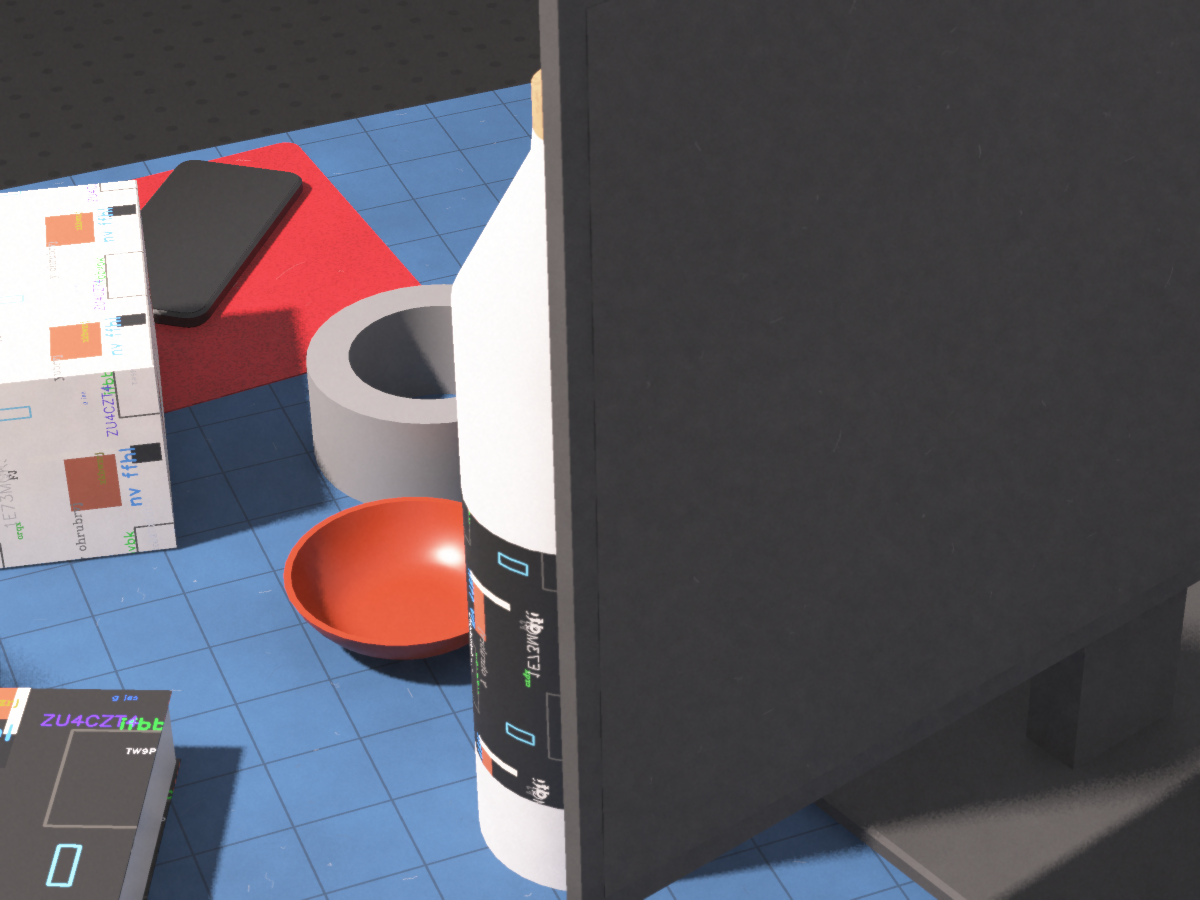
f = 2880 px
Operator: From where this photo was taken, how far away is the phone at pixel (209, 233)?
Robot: 4.7 ft.
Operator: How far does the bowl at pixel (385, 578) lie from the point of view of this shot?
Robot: 4.0 ft.
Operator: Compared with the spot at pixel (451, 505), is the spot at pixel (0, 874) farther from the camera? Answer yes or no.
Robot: No.
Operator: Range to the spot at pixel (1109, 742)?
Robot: 3.6 ft.
